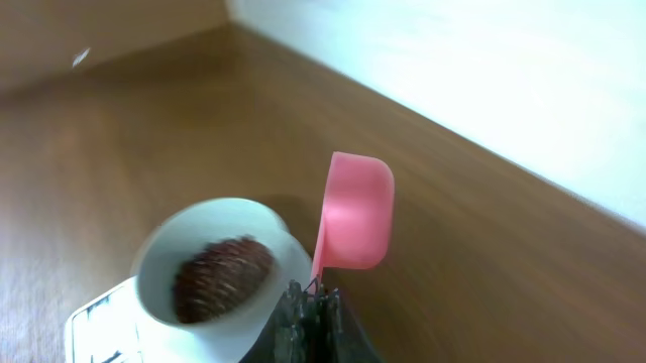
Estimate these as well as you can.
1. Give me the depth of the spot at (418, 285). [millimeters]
316 millimeters.
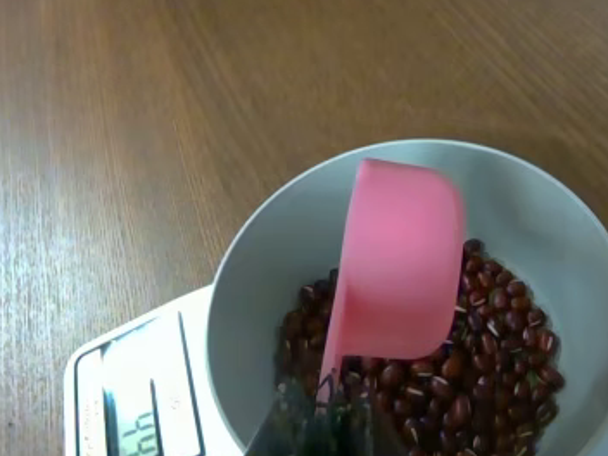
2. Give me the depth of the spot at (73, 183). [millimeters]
357 millimeters.
